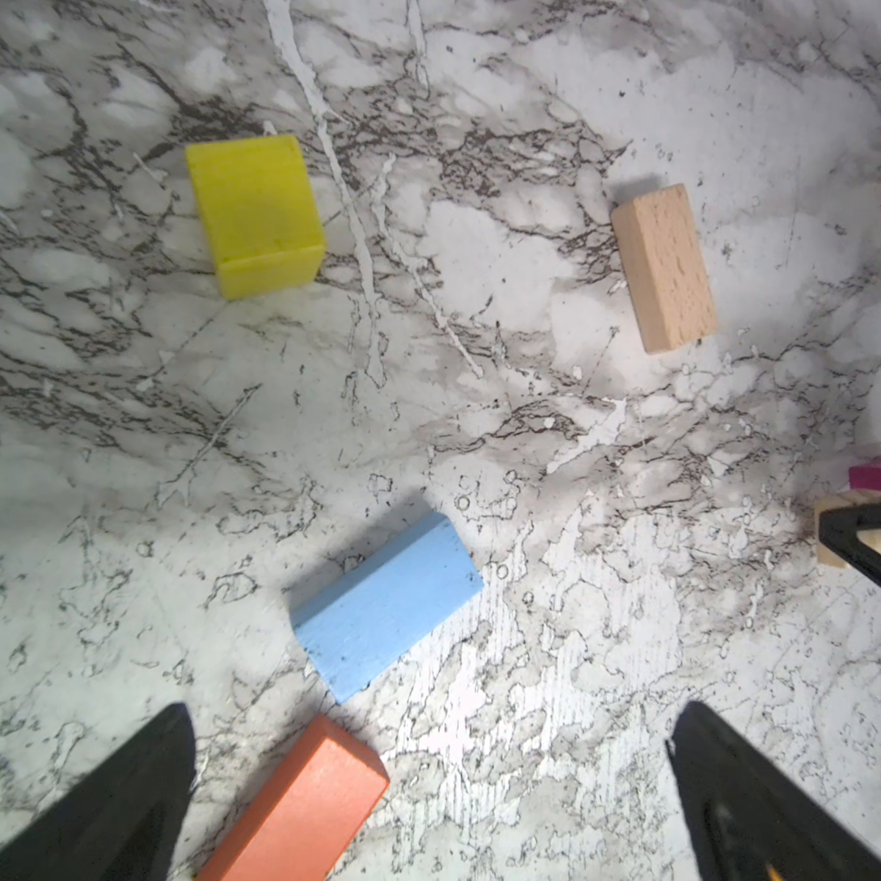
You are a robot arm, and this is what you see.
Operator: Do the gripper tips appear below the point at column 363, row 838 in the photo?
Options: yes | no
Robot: no
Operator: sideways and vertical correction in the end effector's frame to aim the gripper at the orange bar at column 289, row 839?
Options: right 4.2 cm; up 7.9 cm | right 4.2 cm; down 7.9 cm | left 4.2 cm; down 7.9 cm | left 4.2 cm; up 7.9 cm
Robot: left 4.2 cm; down 7.9 cm
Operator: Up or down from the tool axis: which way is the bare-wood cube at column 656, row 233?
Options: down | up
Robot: up
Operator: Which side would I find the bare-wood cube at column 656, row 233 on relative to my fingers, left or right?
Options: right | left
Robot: right
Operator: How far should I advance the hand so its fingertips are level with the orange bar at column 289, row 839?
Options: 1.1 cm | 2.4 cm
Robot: 2.4 cm
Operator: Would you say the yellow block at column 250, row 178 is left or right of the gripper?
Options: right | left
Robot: left
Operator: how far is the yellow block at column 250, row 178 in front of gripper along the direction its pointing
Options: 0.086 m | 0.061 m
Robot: 0.086 m
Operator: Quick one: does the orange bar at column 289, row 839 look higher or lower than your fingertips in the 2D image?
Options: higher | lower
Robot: lower
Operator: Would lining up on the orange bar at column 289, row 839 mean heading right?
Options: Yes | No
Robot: No
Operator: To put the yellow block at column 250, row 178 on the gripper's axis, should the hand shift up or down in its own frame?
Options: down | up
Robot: up
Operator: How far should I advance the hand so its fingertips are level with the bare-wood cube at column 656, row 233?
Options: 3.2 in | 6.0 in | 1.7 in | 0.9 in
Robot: 6.0 in
